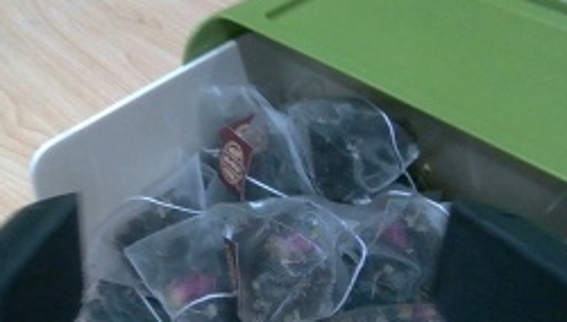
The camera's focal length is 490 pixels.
Checking: how far is the surface at (300,141) from the surface at (422,23)? 7.5 centimetres
How far from the camera would you say the surface at (450,193) is? 20.6 centimetres
For this photo, is the surface at (422,23) or the surface at (432,98) closer to the camera? The surface at (432,98)
Is the camera more than 33 centimetres away from the surface at (402,51)? No
quick q: the surface at (300,141) under 24 centimetres from the cam? Yes
